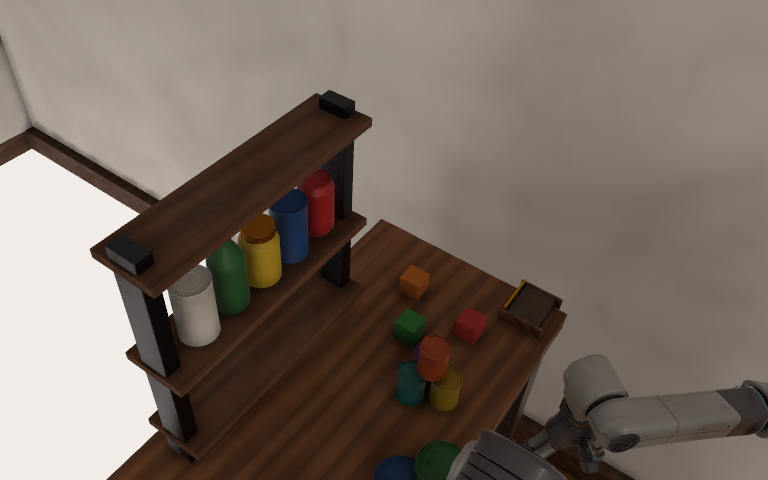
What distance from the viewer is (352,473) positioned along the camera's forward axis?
4.087ft

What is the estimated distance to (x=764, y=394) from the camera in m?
1.06

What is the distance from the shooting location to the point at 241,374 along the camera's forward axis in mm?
1294

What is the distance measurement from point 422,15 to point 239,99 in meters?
0.76

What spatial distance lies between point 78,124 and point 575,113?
2.10 meters

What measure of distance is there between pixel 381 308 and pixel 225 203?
0.60 metres

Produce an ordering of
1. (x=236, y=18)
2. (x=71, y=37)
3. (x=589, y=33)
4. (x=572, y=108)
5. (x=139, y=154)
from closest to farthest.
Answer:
(x=589, y=33), (x=572, y=108), (x=236, y=18), (x=71, y=37), (x=139, y=154)

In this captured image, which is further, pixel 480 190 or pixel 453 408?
pixel 480 190

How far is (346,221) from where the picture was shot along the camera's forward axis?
1318 mm

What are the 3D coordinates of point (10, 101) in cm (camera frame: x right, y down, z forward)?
(-155.1, -57.5, 289.7)

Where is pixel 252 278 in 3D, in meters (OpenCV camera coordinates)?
(-0.221, 0.065, 1.170)

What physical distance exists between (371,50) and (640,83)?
641 millimetres

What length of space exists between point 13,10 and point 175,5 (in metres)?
0.96

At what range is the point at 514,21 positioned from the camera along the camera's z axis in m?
1.41

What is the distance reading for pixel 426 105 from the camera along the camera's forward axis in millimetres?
1671

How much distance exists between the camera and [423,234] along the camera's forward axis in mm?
1946

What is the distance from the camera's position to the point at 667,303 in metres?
1.59

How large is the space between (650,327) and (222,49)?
1371 millimetres

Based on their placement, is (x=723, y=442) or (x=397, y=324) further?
(x=723, y=442)

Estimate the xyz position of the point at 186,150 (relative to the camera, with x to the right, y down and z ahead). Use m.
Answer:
(-0.685, -0.310, 2.420)

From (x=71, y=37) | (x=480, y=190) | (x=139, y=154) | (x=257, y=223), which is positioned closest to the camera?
(x=257, y=223)

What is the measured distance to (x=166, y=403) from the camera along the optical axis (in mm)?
1124

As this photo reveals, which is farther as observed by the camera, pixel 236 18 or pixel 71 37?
pixel 71 37
